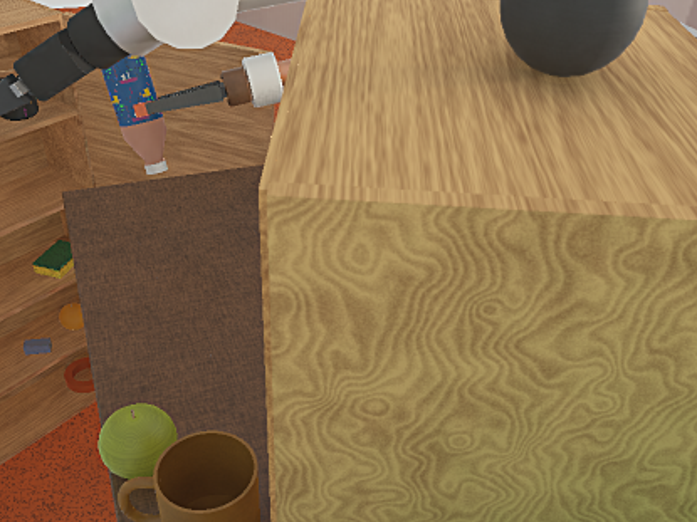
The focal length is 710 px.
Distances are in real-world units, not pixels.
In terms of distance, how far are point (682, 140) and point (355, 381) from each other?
17.1 cm

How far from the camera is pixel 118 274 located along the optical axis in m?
0.997

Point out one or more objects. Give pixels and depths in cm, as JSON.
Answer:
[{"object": "bottle", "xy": [128, 94], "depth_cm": 98.2}, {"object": "mug", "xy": [204, 485], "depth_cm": 69.0}]

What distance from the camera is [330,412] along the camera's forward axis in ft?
1.003

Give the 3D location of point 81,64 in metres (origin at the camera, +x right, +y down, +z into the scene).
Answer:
(-0.230, -0.168, 0.630)

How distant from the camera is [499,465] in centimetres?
32.4

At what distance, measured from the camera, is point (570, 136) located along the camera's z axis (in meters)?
0.296

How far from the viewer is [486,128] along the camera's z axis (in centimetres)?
29.8

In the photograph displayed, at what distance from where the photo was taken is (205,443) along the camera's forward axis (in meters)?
0.656

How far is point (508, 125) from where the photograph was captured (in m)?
0.302

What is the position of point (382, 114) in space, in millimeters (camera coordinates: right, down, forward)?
(14, -61, 304)

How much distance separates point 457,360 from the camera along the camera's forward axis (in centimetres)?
28.6
